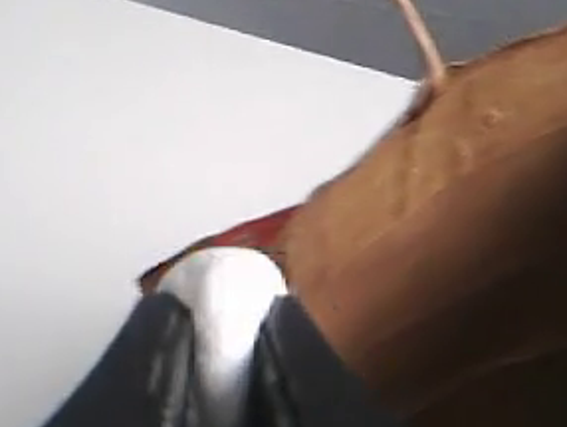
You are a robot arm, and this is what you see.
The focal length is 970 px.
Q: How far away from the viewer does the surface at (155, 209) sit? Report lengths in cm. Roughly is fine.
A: 60
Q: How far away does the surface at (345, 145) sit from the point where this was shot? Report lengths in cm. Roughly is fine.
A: 62
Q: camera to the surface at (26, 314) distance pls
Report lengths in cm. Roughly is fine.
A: 56
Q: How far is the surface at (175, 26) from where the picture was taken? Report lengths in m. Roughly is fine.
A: 0.72
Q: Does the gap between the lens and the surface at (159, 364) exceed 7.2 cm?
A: Yes.
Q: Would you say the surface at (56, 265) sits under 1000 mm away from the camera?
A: Yes.
